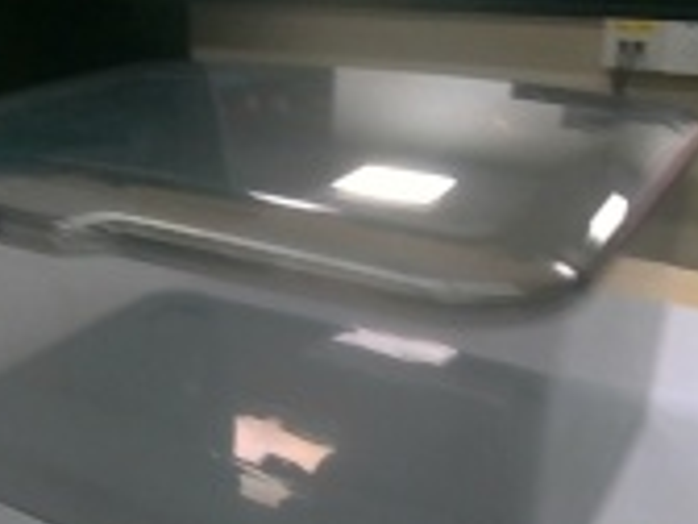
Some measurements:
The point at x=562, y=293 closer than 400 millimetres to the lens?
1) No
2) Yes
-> 2
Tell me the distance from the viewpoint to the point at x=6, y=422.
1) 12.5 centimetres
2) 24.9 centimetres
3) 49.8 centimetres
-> 2
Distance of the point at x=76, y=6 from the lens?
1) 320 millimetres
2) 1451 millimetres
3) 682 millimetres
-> 2
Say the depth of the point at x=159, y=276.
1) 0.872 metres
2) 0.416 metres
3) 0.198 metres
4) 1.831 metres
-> 3
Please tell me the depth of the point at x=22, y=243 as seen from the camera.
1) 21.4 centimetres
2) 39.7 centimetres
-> 1
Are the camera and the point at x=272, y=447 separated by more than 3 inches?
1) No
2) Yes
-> 2
